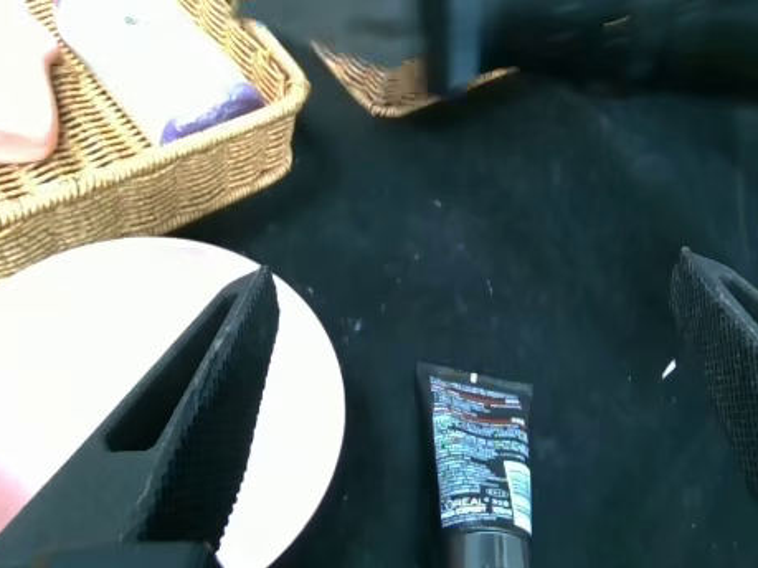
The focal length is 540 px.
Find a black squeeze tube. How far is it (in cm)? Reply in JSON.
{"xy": [476, 471], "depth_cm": 27.2}
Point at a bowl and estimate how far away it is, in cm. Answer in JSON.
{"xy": [58, 367], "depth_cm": 23.4}
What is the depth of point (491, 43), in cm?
18.7
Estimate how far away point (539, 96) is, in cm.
48.5
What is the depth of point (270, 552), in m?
0.197
